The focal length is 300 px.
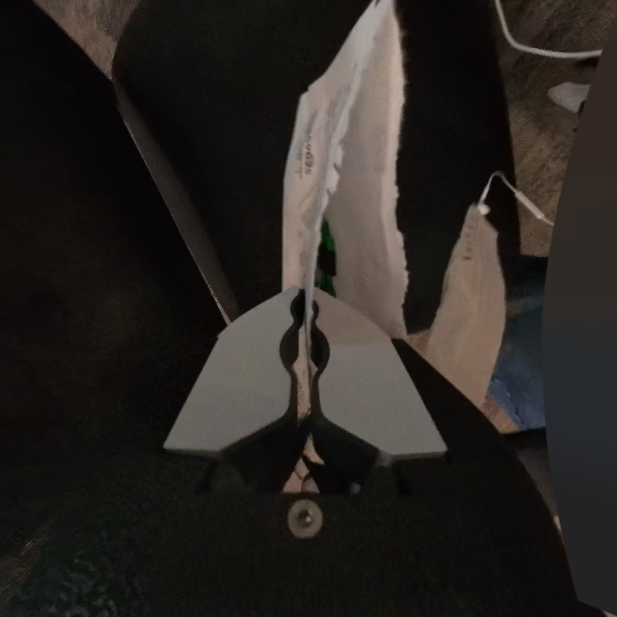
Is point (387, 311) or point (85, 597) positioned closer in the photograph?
point (85, 597)

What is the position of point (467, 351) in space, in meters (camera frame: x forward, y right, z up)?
(0.140, 0.074, -0.021)

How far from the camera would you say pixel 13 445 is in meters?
0.169

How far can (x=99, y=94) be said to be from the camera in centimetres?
32.8

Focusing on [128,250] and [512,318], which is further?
[512,318]

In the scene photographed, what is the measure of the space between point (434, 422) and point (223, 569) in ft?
0.169

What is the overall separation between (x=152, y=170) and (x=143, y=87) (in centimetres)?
9.3

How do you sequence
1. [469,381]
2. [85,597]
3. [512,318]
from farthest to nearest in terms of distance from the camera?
[512,318], [469,381], [85,597]

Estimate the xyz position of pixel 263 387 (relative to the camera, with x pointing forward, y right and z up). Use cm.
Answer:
(7.8, -1.2, -2.1)

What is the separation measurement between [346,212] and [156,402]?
0.264 feet

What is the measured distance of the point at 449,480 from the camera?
0.059 metres

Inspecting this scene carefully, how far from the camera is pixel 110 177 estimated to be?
0.298 meters

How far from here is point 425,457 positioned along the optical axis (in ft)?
0.208

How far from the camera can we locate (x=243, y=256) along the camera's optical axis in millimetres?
443

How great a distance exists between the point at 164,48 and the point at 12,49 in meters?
0.175

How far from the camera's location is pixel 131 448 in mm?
63

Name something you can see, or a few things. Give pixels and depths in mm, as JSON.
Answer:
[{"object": "torn white paper bag", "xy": [363, 203], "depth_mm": 94}]

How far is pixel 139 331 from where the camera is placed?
0.273 m
